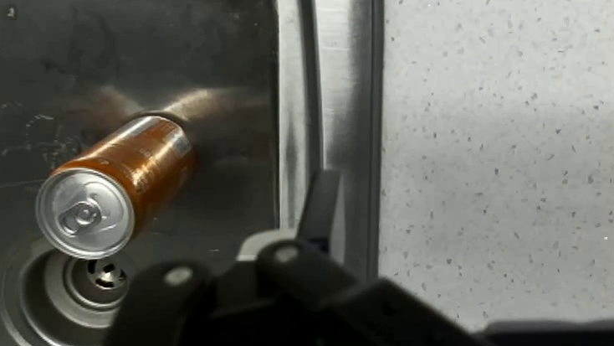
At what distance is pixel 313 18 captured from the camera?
27.9cm

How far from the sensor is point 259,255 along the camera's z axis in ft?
0.39

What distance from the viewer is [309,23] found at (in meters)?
0.28

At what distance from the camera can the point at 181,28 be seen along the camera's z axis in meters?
0.41

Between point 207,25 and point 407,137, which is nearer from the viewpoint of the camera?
point 407,137

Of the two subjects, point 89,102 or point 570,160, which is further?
point 89,102

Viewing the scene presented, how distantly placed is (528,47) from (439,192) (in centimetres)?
8.4

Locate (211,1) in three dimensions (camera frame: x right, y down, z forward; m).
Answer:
(-0.060, -0.109, 0.392)

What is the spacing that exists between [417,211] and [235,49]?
17.1cm

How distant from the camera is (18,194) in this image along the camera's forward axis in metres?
0.46

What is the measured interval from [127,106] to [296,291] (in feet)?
1.15

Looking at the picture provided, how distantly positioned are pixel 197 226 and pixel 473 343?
15.40 inches

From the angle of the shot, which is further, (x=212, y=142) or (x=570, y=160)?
(x=212, y=142)

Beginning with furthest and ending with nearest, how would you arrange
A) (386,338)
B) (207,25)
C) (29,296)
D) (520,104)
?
(29,296), (207,25), (520,104), (386,338)

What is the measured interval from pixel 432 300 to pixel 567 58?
0.471 feet

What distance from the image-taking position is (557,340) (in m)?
0.09

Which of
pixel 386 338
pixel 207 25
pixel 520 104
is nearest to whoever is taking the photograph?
pixel 386 338

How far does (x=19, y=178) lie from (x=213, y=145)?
13.8cm

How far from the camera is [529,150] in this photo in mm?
293

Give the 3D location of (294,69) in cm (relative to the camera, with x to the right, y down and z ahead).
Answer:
(-0.6, -4.9, 29.2)

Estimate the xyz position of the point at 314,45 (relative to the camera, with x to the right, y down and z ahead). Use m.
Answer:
(0.003, -0.059, 0.285)

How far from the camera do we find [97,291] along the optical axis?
52.4 centimetres

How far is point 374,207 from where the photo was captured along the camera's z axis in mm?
310
